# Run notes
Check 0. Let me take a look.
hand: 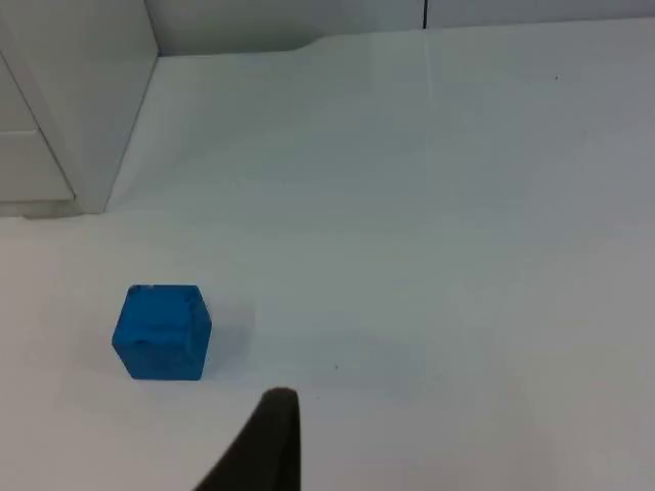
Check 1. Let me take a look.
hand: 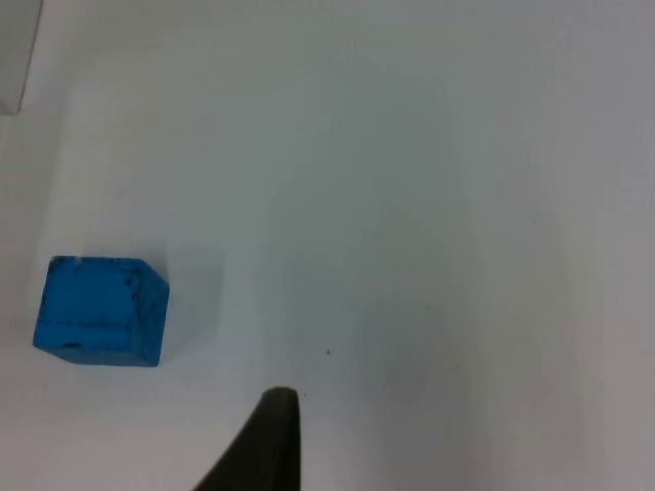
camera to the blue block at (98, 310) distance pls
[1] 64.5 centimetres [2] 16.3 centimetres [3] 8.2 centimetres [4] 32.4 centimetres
4
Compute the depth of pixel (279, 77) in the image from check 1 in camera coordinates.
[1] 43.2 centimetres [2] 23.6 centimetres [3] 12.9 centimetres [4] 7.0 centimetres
1
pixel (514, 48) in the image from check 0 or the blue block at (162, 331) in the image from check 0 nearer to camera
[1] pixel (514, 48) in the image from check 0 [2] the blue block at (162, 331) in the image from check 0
2
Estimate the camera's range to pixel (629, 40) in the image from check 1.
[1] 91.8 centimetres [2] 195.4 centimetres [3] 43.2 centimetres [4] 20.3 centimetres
3
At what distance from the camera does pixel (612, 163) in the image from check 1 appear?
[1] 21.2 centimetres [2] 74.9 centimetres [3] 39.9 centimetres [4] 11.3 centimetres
3
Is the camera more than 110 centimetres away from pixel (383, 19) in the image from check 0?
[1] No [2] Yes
1
